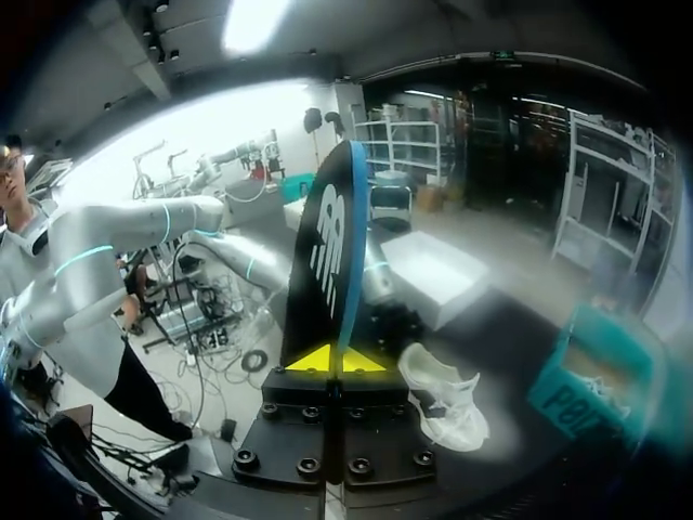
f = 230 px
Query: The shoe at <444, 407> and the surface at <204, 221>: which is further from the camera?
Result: surface at <204, 221>
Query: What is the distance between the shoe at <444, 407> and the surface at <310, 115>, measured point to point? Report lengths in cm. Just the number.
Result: 486.9
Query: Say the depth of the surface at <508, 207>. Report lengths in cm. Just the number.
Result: 327.1
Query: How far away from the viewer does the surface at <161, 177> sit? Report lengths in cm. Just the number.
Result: 287.0
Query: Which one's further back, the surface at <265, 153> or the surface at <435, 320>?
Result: surface at <265, 153>
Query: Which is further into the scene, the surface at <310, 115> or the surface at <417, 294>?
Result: surface at <310, 115>
